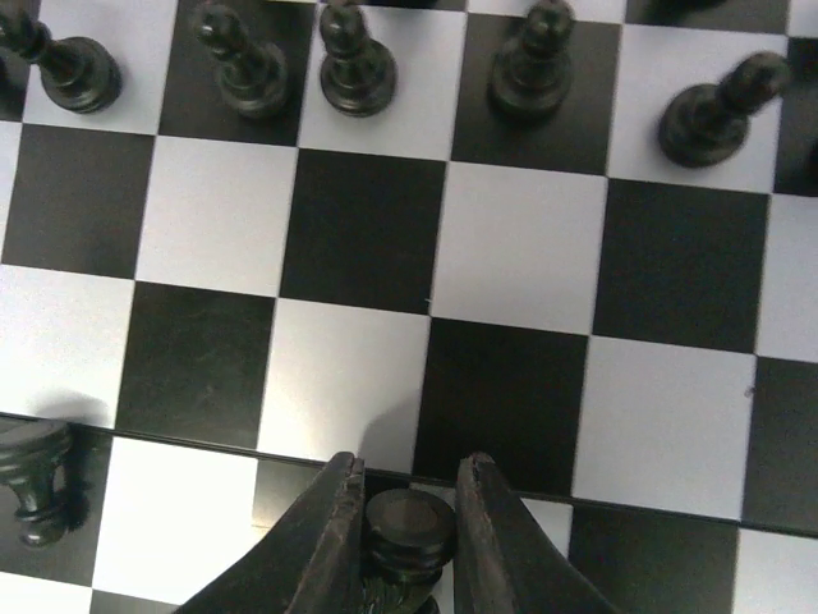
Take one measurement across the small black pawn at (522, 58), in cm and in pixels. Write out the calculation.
Physical size ≈ 1.4 cm
Opposite edges: (495, 58), (569, 60)
Size in pixels = √((569 - 495)² + (60 - 58)²) = 74 px
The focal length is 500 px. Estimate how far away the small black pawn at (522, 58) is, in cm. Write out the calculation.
Distance = focal length × physical size / size in pixels = 500 × 1.4 / 74 = 9.5 cm
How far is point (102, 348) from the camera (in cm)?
10.5
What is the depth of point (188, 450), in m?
0.103
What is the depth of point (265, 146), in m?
0.104
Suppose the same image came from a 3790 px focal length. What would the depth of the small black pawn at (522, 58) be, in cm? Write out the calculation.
Distance = focal length × physical size / size in pixels = 3790 × 1.4 / 74 = 71.7 cm
